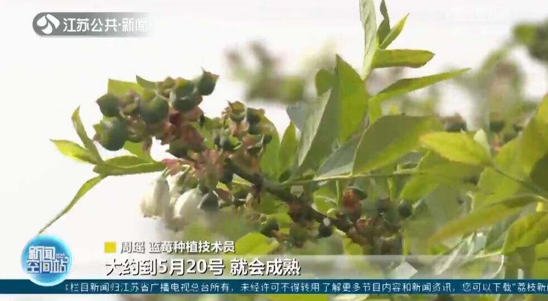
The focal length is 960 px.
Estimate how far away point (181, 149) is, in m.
0.304
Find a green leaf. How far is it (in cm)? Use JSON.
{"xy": [483, 217], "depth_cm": 28.5}
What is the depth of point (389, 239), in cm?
30.9
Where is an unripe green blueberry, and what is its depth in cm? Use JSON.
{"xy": [113, 134], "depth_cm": 30.3}
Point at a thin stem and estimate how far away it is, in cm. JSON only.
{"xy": [353, 177], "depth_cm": 30.5}
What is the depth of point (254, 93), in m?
0.365
